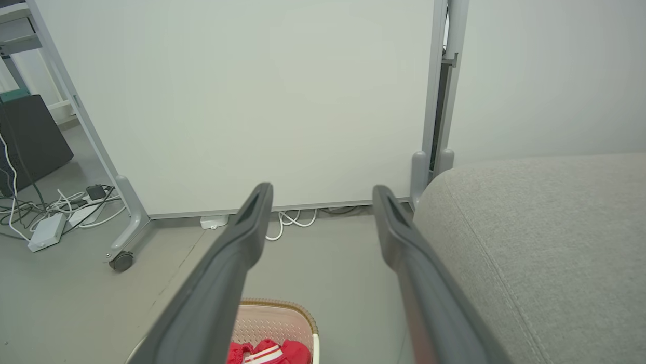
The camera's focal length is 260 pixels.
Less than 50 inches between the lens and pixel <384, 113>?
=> Yes.
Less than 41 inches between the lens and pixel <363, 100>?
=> Yes.
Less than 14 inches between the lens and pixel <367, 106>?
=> No.
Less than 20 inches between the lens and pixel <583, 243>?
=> Yes.
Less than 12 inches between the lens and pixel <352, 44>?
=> No.
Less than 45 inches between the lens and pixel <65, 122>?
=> No.
